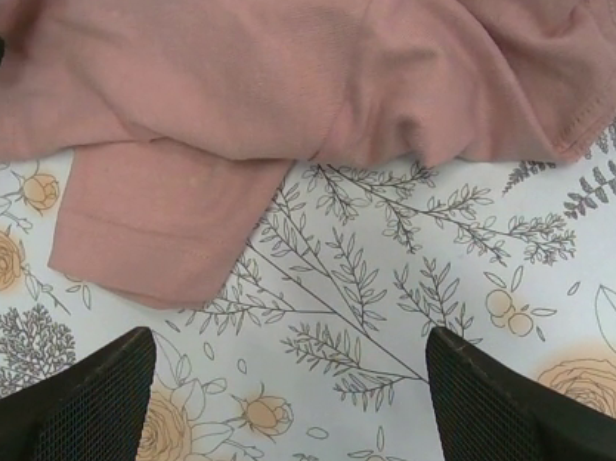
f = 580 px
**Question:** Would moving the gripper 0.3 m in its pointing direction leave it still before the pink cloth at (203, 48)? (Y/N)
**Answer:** N

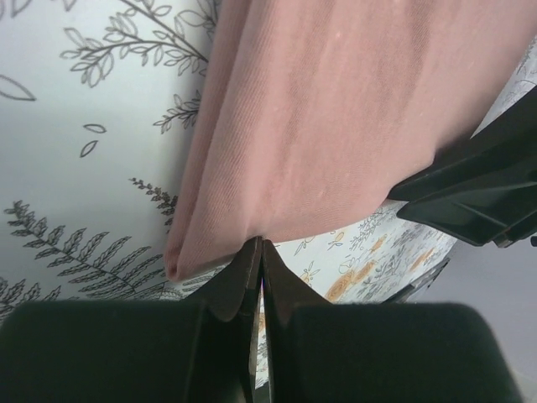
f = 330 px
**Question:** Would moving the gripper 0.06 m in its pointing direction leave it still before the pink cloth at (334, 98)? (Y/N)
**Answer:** N

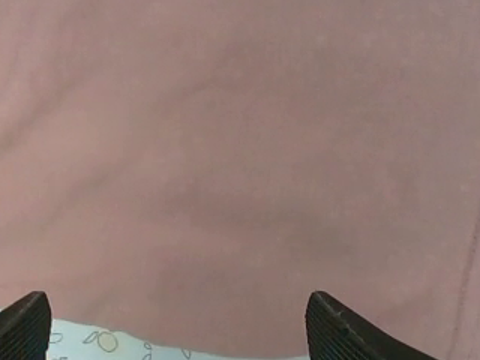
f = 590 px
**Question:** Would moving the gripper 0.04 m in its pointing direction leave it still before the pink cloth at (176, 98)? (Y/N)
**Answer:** Y

